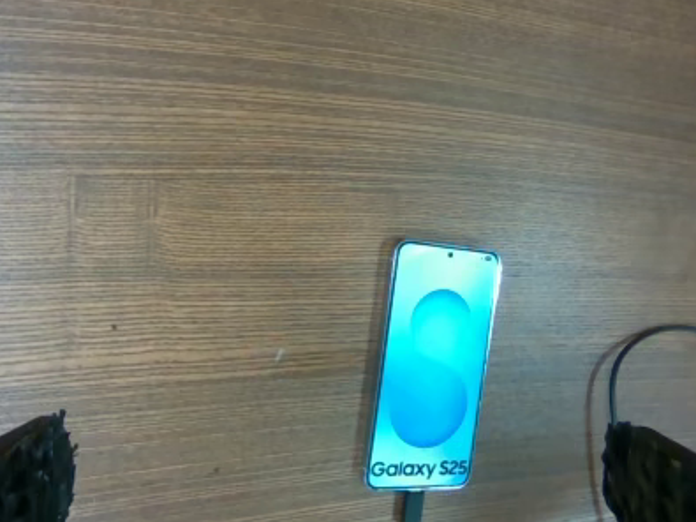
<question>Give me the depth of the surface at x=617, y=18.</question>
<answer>Roughly 37.5 cm.</answer>
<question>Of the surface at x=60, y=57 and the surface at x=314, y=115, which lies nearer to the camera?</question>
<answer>I'd say the surface at x=60, y=57.</answer>
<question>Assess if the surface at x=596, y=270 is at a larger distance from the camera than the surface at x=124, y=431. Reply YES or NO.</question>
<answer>YES</answer>
